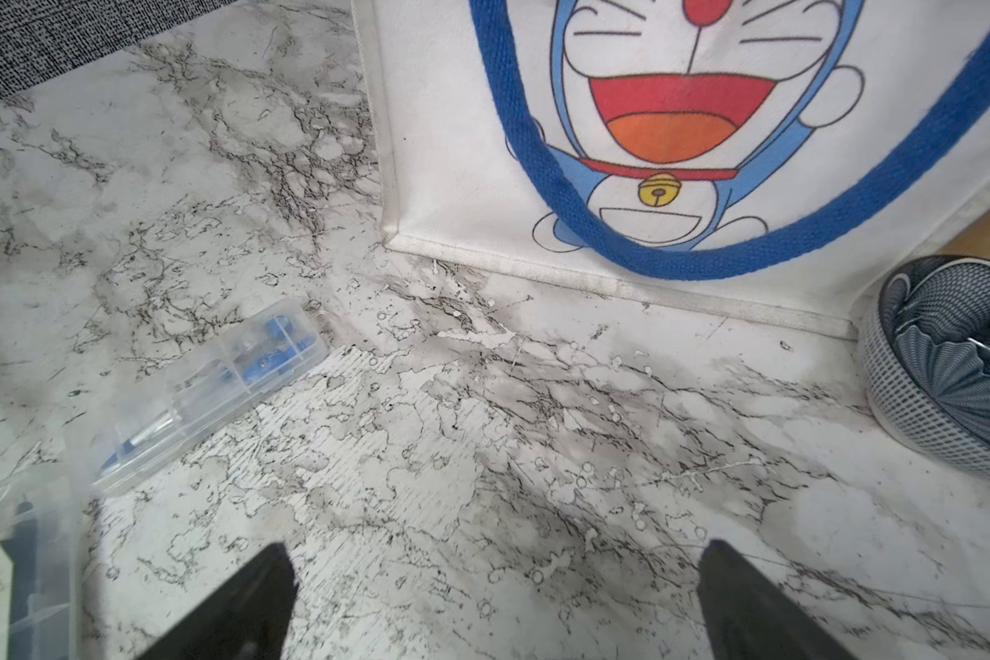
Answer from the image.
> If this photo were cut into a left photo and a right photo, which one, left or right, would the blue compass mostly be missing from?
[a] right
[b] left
a
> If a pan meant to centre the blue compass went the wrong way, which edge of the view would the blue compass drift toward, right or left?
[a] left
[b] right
a
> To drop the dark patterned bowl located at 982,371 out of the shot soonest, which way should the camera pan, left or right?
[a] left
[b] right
a
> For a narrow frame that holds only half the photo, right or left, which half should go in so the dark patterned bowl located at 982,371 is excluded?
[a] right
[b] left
b
